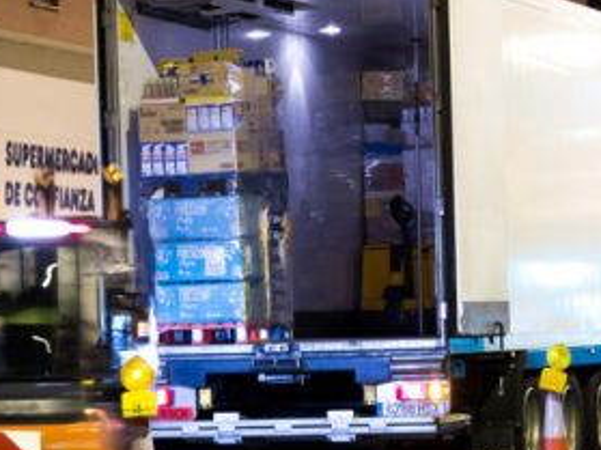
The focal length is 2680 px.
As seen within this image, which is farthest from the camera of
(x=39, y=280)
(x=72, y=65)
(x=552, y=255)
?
(x=72, y=65)

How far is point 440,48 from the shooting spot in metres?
20.9

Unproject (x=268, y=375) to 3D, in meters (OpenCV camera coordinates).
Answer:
(-0.26, 1.21, 21.51)

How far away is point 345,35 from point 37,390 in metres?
5.04

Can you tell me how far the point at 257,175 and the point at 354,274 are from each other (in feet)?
3.91

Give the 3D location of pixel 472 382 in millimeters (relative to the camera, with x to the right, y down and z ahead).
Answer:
(1420, 1295, 22201)

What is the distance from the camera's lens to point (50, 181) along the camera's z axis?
36867 mm

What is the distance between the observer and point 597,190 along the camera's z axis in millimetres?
24152

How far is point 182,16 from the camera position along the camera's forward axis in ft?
73.3

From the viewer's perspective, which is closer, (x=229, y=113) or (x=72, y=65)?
(x=229, y=113)

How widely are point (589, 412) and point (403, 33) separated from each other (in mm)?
4408

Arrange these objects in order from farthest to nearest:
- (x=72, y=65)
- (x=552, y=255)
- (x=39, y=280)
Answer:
(x=72, y=65) > (x=552, y=255) > (x=39, y=280)

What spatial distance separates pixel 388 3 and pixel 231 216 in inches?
84.7

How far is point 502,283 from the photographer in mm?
21607

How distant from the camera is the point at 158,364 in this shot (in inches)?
858

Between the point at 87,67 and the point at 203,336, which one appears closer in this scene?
the point at 203,336

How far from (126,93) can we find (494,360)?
3759mm

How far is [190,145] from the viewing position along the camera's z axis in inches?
861

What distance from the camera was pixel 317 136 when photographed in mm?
22501

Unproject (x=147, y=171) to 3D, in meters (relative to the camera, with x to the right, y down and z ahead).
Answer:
(-1.26, -0.44, 22.04)

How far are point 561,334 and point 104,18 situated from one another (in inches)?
189

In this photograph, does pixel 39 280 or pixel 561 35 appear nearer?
pixel 39 280

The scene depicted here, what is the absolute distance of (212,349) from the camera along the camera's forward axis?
71.3ft
